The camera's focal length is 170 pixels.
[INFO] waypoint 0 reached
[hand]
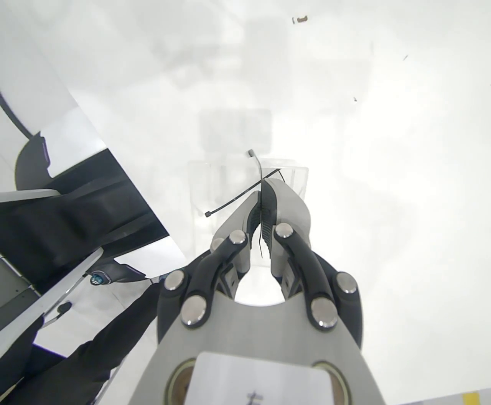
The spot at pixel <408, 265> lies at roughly nineteen centimetres from the camera.
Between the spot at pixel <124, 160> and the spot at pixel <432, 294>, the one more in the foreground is the spot at pixel <124, 160>.
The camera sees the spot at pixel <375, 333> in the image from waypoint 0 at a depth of twenty-two centimetres.
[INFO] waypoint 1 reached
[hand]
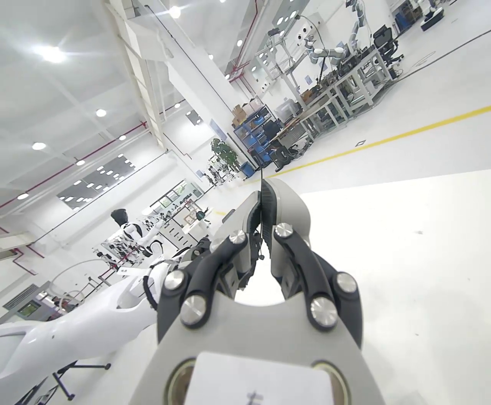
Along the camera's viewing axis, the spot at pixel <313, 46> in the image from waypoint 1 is three hundred thirty-three centimetres out.
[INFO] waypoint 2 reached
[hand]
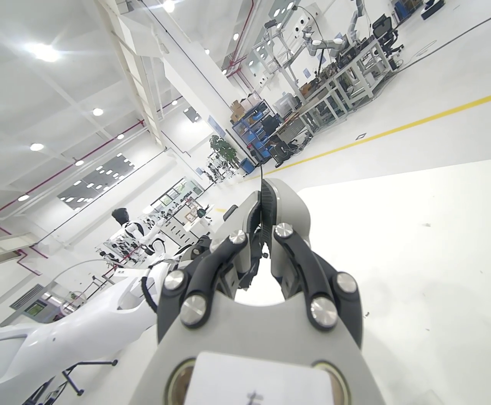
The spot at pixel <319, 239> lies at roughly fifty centimetres from the camera.
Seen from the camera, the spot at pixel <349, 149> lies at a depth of two hundred thirty-six centimetres.
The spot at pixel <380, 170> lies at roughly one hundred sixty-two centimetres from the camera.
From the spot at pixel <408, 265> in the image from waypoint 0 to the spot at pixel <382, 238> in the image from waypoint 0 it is five centimetres.
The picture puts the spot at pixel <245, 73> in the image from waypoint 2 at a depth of six hundred forty-two centimetres.
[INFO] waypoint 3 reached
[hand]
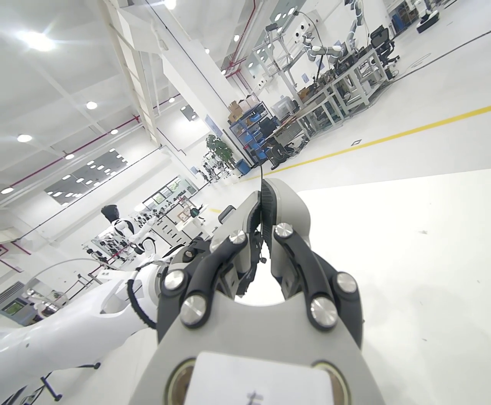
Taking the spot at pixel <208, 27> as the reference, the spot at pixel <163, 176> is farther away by one hundred sixty-eight centimetres.
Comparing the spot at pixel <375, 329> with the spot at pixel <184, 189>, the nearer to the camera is the spot at pixel <375, 329>.
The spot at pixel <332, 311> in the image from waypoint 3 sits six centimetres from the camera.
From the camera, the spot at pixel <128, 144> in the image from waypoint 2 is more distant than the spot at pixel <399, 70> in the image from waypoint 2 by two hundred seventy-two centimetres.
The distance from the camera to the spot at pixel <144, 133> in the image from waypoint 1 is six hundred thirty-eight centimetres.
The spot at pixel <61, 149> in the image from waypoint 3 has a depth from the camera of five hundred ten centimetres.
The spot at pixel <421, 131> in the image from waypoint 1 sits one hundred seventy-six centimetres from the camera.
